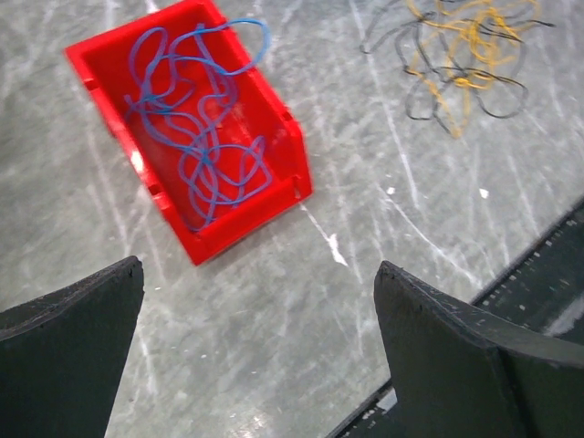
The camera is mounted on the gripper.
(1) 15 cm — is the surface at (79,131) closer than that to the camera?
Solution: nope
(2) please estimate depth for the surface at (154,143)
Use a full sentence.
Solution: The surface at (154,143) sits 34.5 cm from the camera.
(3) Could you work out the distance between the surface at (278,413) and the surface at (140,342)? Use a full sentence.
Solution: Going straight from the surface at (278,413) to the surface at (140,342) covers 13.0 cm.
